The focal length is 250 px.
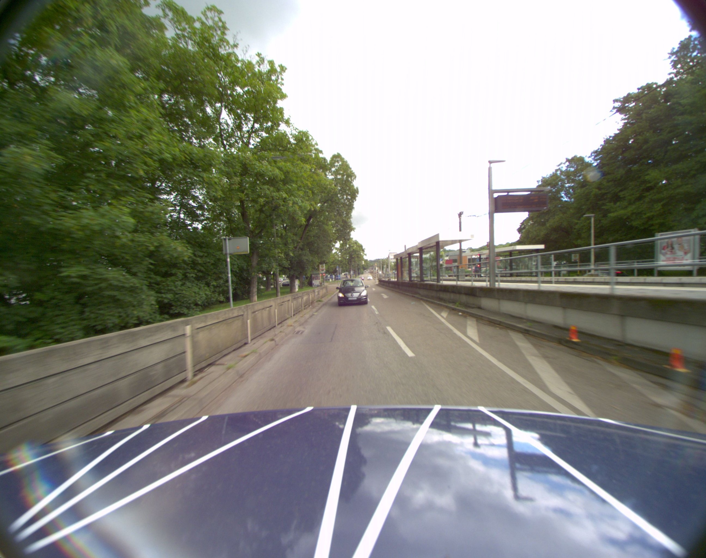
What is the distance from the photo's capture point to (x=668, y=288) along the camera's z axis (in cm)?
1066

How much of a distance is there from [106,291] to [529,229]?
43231 millimetres

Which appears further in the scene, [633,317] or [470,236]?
[470,236]

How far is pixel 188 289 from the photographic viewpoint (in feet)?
31.2

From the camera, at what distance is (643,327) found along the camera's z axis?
3.87m

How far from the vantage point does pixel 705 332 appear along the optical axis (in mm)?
3188

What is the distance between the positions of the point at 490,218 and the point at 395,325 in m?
4.80

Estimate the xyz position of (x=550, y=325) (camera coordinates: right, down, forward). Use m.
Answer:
(4.61, 1.03, 5.83)

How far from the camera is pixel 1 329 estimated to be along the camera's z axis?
4.60 metres

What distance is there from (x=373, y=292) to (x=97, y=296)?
79.3 ft

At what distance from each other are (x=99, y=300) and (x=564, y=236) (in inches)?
1716

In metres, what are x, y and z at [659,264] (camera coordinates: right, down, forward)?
(15.47, -0.85, 12.60)

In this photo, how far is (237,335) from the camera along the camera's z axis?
17.5 feet

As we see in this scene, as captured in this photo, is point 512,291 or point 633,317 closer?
point 633,317

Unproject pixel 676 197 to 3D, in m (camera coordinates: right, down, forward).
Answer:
(22.58, -5.91, 17.37)

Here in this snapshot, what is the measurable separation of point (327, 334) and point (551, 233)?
3567cm

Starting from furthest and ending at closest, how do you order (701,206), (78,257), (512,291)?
(701,206) → (512,291) → (78,257)

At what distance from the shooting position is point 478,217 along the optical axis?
23.3 meters

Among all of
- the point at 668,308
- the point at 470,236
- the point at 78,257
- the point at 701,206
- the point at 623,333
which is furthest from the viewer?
the point at 701,206

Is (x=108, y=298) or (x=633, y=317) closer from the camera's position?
(x=633, y=317)

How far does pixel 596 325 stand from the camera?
15.5 feet

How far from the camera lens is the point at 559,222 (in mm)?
29971

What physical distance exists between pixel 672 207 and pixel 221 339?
29.8 meters
